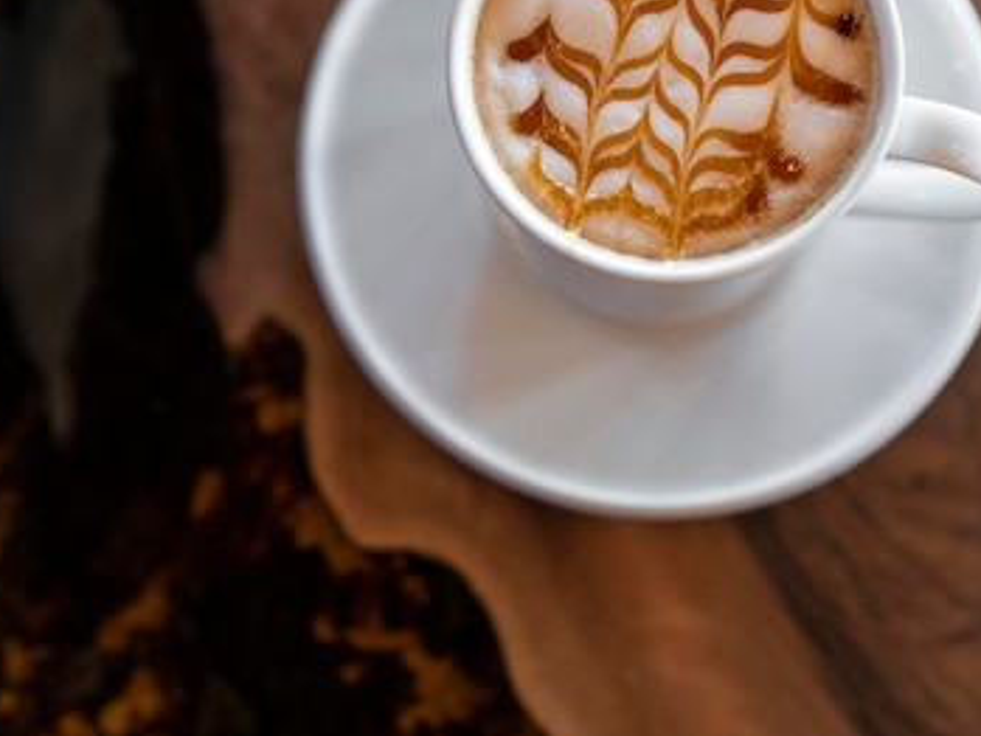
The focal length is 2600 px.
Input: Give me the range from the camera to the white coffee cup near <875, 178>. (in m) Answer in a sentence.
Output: The range from the camera to the white coffee cup near <875, 178> is 0.511 metres.
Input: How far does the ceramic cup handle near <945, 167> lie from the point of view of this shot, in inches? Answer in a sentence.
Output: The ceramic cup handle near <945, 167> is at a depth of 19.4 inches.
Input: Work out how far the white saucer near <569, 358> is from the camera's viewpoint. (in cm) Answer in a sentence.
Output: Along the camera's viewing axis, the white saucer near <569, 358> is 54.4 centimetres out.
